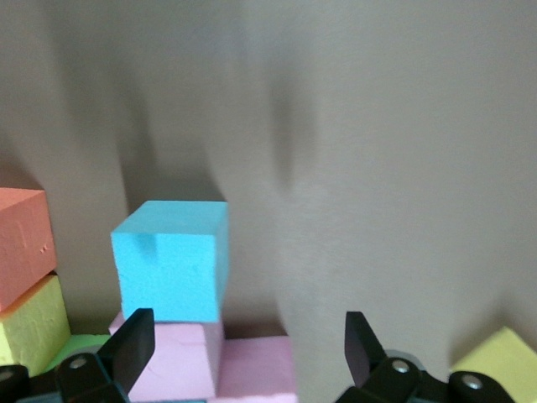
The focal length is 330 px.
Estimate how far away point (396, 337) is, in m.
0.282
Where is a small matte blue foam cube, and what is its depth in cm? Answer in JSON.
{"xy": [170, 248], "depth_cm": 18.4}
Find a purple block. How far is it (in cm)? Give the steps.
Pixel: (256, 367)
Edges: (221, 369), (294, 369)
Apparent size = 294 - 221 = 73 px
Real size ≈ 5.5 cm
Distance from the camera = focal length × real size / apparent size = 330 × 5.5 / 73 = 24.9 cm
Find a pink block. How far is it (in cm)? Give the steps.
Pixel: (27, 243)
Edges: (28, 190), (28, 289)
Apparent size = 289 - 190 = 99 px
Real size ≈ 6.9 cm
Distance from the camera = focal length × real size / apparent size = 330 × 6.9 / 99 = 23.0 cm
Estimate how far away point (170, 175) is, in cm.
23.2
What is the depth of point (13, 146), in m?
0.223
